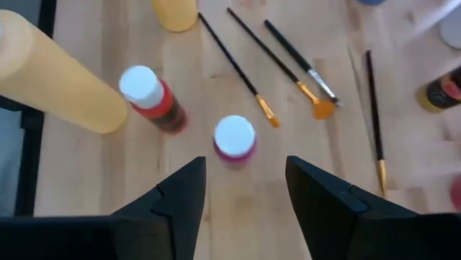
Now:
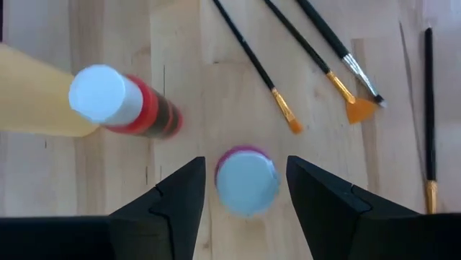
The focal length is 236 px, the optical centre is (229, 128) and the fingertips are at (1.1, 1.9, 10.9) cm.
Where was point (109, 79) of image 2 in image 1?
[145, 74]
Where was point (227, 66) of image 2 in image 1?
[221, 79]
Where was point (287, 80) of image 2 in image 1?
[267, 89]
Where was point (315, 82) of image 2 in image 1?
[287, 90]
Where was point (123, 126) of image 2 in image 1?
[148, 108]
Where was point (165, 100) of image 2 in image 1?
[176, 100]
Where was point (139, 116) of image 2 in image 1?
[159, 103]
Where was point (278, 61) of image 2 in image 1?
[259, 75]
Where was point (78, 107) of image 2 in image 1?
[125, 91]
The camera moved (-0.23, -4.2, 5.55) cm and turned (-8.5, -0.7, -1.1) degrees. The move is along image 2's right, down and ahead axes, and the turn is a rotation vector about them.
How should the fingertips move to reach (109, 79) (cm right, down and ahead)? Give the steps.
Match in image 1: (145, 74)
Lens distortion: small
Without the rotation = (145, 74) rotated by (8.5, 0.7, 1.1) degrees = (146, 34)
Shift in y = 34 - 79 = -45 px
Pixels from centre = 34 - 128 = -94 px
Depth = (focal length · move down - pixels from centre · move ahead) / shift = (236 · (-4.2) - (-94) · 5.55) / (-45) = (-991.2 - (-521.7)) / (-45) = -469.5 / (-45) = 10.4 cm
Right of the camera = (x - centre x) · depth / focal length = (109 - 229) · 10.4 / 236 = -5.3 cm
Down from the camera = (y - centre y) · depth / focal length = (79 - 128) · 10.4 / 236 = -2.2 cm
From the fingertips = (right, down, depth) - fingertips = (-5.3, -2.2, 10.4) - (1.1, 1.9, 10.9) = (-6.4, -4.1, -0.5) cm
Would closing now pinch that exact spot? no
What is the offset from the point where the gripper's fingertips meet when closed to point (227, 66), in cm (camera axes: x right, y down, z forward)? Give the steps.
Match in image 1: (221, 79)
Lens distortion: small
Without the rotation = (221, 79) rotated by (8.5, 0.7, 1.1) degrees = (225, 41)
Shift in y = 41 - 66 = -25 px
Pixels from centre = 41 - 128 = -87 px
Depth = (focal length · move down - pixels from centre · move ahead) / shift = (236 · (-4.2) - (-87) · 5.55) / (-25) = (-991.2 - (-482.85)) / (-25) = -508.35 / (-25) = 20.3 cm
Right of the camera = (x - centre x) · depth / focal length = (227 - 229) · 20.3 / 236 = -0.2 cm
Down from the camera = (y - centre y) · depth / focal length = (66 - 128) · 20.3 / 236 = -5.3 cm
From the fingertips = (right, down, depth) - fingertips = (-0.2, -5.3, 20.3) - (1.1, 1.9, 10.9) = (-1.3, -7.2, 9.4) cm
Would closing now pinch that exact spot? no
